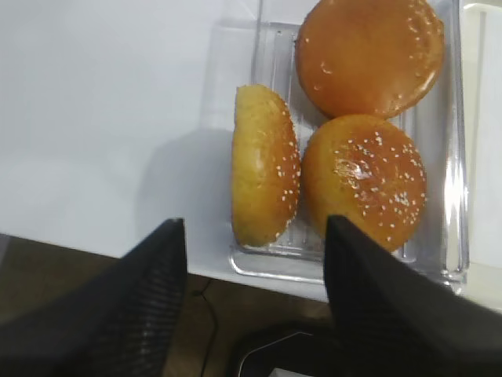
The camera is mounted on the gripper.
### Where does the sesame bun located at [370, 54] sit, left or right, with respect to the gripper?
right

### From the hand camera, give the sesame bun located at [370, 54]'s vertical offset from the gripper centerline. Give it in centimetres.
up 5 cm

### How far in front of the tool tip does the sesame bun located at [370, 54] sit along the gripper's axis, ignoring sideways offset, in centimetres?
16 cm

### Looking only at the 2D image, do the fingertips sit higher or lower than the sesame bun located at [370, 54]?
lower

